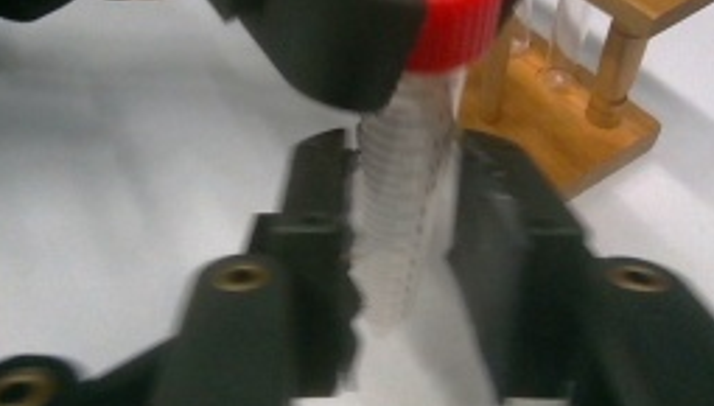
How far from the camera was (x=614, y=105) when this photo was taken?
243 mm

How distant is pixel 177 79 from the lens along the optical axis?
0.312 metres

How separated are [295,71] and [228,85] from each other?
0.244 m

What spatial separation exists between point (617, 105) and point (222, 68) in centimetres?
19.2

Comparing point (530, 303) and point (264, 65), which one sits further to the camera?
point (264, 65)

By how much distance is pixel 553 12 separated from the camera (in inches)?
12.62

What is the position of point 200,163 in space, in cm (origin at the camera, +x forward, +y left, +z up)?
(27.7, 7.2, 1.8)

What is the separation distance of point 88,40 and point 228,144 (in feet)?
0.412

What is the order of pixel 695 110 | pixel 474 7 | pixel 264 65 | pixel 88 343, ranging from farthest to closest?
pixel 264 65 → pixel 695 110 → pixel 88 343 → pixel 474 7

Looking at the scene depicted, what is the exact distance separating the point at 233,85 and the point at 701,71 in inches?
9.00

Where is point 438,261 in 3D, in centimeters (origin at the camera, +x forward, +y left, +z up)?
(23.9, -3.1, -2.2)

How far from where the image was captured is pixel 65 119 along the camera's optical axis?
0.986 ft

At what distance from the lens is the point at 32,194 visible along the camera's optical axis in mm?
274

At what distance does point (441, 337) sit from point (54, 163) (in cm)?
19.5

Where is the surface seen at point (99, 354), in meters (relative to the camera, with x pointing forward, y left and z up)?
(0.227, 0.095, -0.055)

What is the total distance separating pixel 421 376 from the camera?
8.44 inches

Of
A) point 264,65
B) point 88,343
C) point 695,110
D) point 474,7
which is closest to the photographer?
point 474,7

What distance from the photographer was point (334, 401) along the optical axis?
211 millimetres

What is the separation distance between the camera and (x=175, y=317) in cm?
23.3

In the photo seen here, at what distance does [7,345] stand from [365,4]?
0.228 m

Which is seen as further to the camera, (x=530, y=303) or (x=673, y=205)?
(x=673, y=205)

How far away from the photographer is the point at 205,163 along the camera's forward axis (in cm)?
27.7

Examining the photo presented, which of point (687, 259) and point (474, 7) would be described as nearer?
point (474, 7)
